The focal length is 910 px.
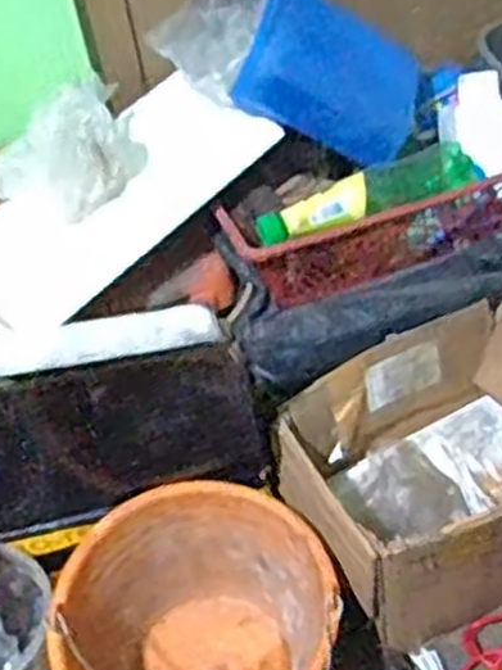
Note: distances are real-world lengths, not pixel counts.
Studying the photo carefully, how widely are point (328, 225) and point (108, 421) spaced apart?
0.279m

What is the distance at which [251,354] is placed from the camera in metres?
0.933

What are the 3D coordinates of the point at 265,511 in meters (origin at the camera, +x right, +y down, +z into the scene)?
(0.013, 0.168, 0.845)

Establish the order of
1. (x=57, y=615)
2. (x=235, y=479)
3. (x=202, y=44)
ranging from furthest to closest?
(x=202, y=44) → (x=235, y=479) → (x=57, y=615)

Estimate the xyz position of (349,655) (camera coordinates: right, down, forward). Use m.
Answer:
(0.095, 0.312, 0.842)

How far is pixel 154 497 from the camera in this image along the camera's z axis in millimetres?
862

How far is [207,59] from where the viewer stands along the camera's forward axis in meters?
0.941

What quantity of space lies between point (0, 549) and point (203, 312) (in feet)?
1.024

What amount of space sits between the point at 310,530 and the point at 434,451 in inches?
8.86

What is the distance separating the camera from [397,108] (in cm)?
97.8

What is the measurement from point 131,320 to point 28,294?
0.678 feet

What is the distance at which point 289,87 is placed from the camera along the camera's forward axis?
939 mm

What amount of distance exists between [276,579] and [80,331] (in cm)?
32.6

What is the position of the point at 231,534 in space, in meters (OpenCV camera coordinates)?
(-0.019, 0.197, 0.878)

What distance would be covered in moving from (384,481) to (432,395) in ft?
0.355

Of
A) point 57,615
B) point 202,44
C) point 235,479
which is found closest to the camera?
point 57,615

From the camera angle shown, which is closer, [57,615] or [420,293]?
[57,615]

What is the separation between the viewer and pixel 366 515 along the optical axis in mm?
929

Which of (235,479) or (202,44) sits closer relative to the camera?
(235,479)

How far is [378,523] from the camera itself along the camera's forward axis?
924mm

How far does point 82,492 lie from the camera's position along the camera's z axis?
86.6 cm

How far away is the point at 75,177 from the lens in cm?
86.0

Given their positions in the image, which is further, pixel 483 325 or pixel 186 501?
pixel 483 325
